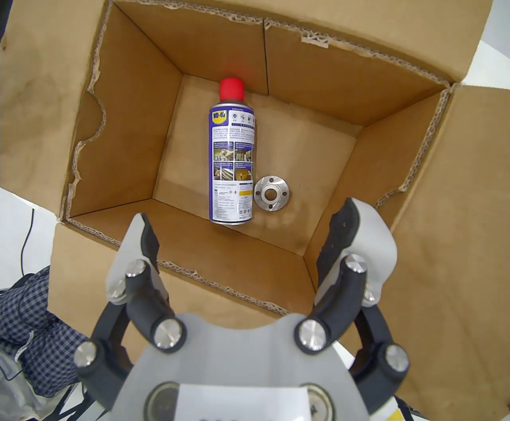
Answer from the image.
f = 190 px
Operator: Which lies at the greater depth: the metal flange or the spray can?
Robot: The metal flange
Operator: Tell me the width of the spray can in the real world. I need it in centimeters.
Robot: ~6 centimetres
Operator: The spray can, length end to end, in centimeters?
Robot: ~20 centimetres
